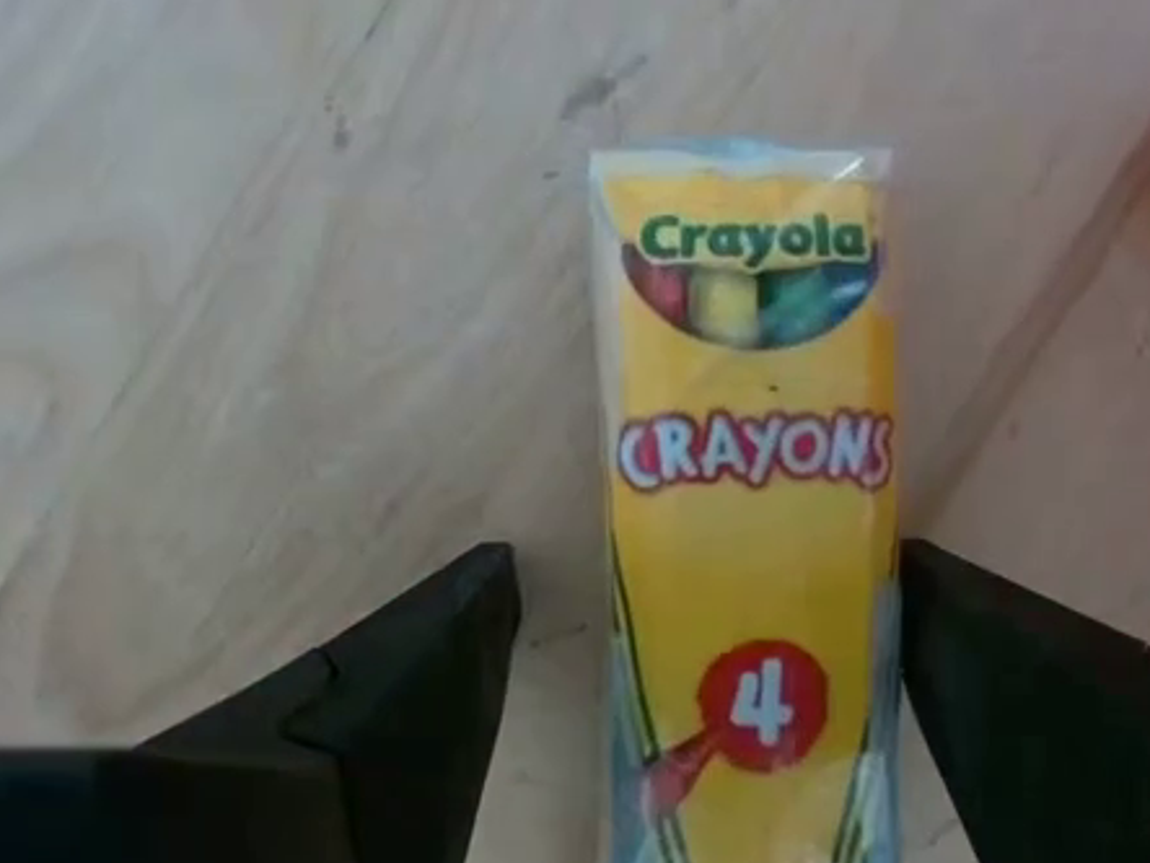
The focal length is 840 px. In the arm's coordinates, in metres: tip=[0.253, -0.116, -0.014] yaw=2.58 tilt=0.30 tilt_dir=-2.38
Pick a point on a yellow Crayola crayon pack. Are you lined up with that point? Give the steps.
Yellow Crayola crayon pack: at (752, 509)
Where the gripper would land: (693, 570)
Gap right in the picture ≈ 0.002 m
Gap up in the picture ≈ 0.012 m
Picture right, in the arm's axes = (cos(yaw), sin(yaw)) = (cos(2.58), sin(2.58)) = (-0.846, 0.533)
Picture up, in the arm's axes = (-sin(yaw), cos(yaw)) = (-0.533, -0.846)
Move = gap right × picture right + gap up × picture up = 0.002 × (-0.846, 0.533) + 0.012 × (-0.533, -0.846) = (-0.008, -0.009) m
Goal = tip + move = (0.253, -0.116) + (-0.008, -0.009) = (0.245, -0.125) m
Distance to move = √((-0.008)² + (-0.009)²) = 0.012 m
Lined up (within 0.02 m)? 0.012 < 0.02, so yes
